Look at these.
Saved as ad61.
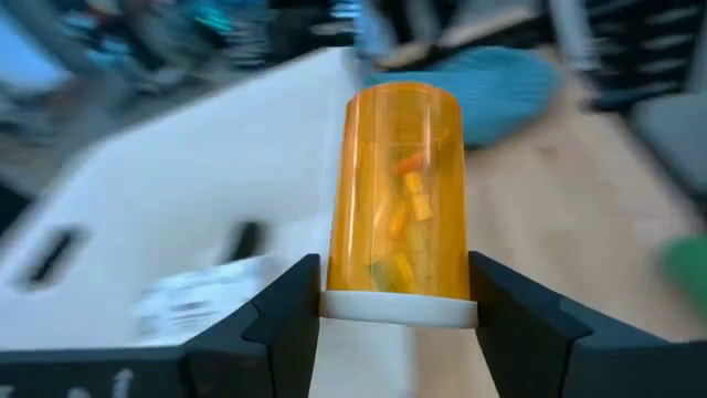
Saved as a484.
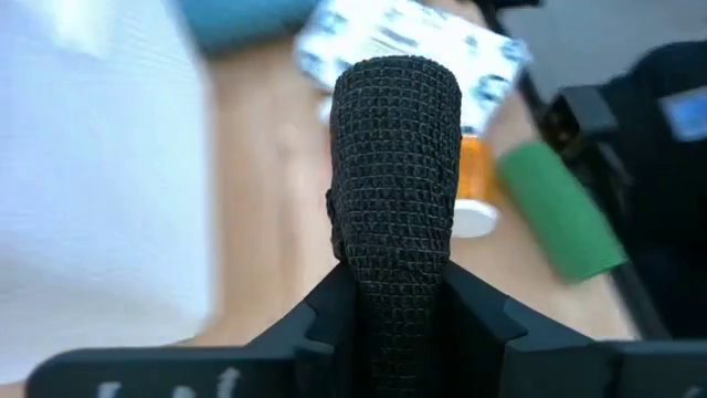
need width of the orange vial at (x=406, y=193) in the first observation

38 mm

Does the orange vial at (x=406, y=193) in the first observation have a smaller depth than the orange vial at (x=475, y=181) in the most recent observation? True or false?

True

